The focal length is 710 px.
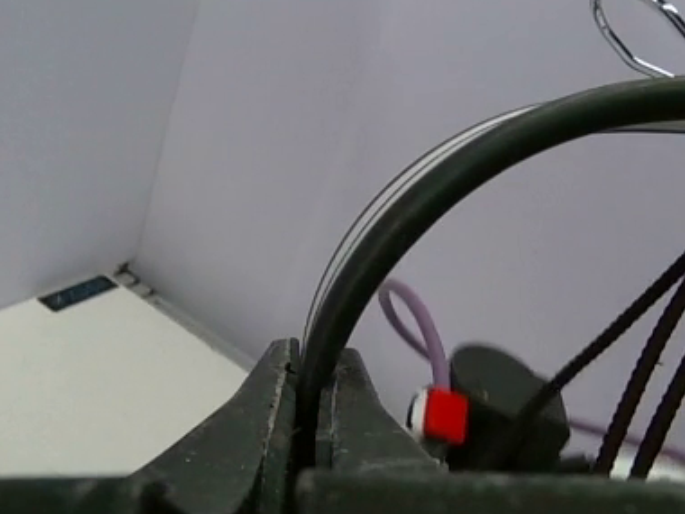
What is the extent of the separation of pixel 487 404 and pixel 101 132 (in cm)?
64.1

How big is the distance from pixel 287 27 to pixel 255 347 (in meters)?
0.412

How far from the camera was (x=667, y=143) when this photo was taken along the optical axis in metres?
0.669

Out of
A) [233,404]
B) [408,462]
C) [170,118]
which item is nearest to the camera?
[408,462]

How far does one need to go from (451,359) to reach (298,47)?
1.798 ft

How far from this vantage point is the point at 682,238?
68.6cm

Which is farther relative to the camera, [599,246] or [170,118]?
[170,118]

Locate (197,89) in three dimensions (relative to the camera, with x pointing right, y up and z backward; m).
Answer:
(-0.182, 0.210, -0.897)

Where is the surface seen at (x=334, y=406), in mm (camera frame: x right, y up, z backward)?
(-1, -22, -105)

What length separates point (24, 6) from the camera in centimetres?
66.1

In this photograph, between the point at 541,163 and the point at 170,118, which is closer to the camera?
the point at 541,163

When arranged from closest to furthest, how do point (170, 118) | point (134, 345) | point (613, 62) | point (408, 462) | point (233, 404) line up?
point (408, 462)
point (233, 404)
point (613, 62)
point (134, 345)
point (170, 118)

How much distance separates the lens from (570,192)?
28.43 inches

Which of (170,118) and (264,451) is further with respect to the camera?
(170,118)

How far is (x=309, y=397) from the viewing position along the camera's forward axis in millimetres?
121

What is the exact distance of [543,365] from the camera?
2.558 feet

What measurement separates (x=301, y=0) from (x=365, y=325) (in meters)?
0.383

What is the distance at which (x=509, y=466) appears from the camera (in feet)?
1.180

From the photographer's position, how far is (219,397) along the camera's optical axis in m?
0.829

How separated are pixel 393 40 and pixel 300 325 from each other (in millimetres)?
369

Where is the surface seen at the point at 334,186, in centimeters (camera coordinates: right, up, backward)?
(-0.9, 8.3, -84.4)

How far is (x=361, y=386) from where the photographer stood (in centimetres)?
11.6

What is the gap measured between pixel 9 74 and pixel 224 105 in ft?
0.869
